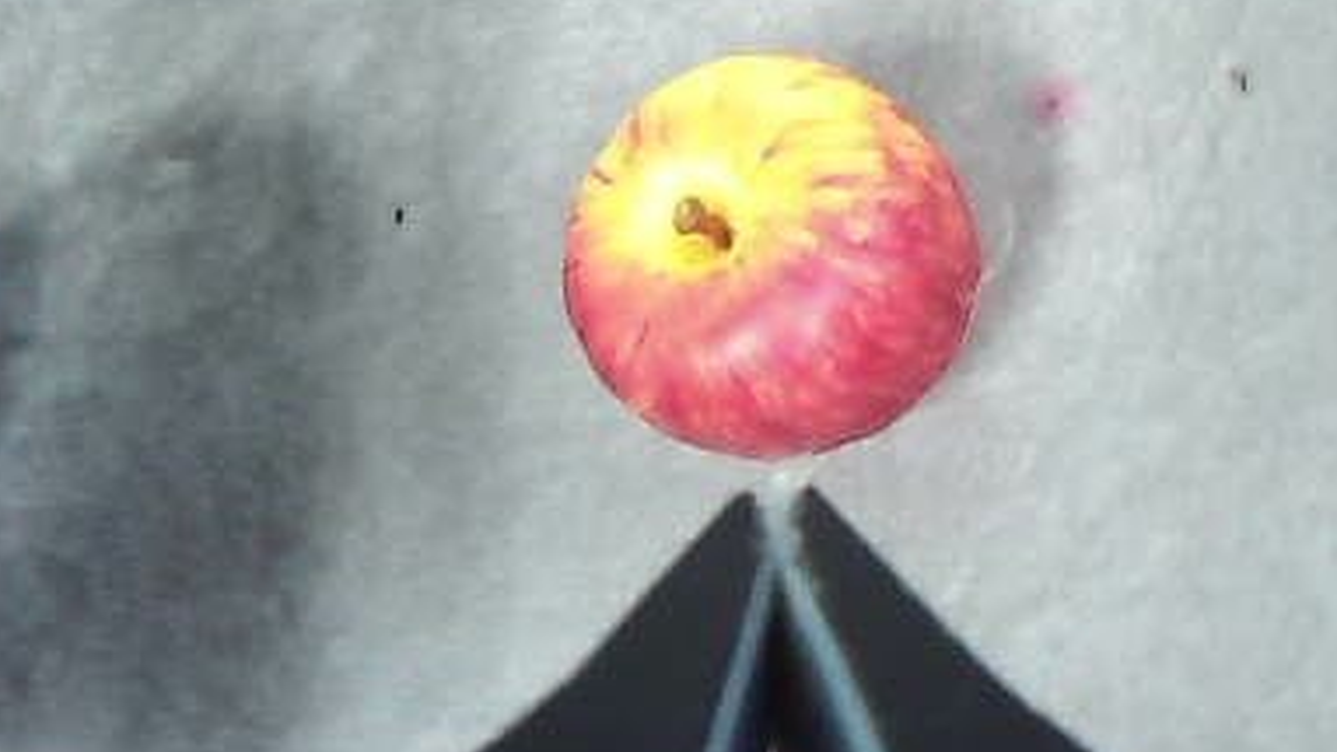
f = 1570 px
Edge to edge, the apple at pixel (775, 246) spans 0.074m.
